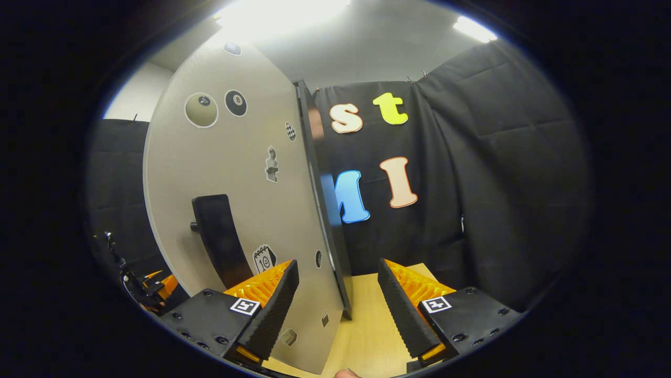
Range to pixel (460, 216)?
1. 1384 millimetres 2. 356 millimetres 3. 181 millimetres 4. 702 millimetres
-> 4
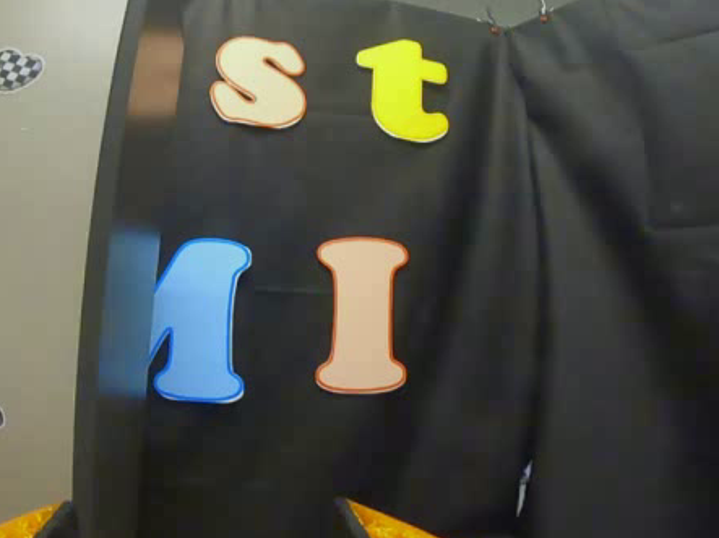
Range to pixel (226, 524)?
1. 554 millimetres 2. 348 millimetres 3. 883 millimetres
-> 3
